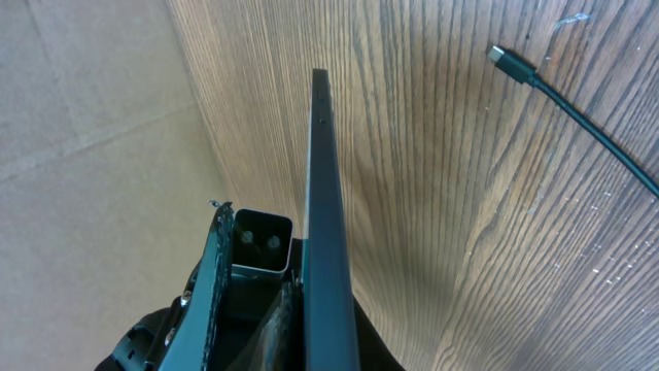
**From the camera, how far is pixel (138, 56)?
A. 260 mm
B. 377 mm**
B

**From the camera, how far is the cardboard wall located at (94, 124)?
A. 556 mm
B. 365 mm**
B

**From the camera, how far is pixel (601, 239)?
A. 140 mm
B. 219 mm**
B

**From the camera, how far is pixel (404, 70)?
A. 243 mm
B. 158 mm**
A

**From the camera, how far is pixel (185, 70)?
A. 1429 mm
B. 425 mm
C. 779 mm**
B

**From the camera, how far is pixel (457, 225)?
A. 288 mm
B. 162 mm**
A

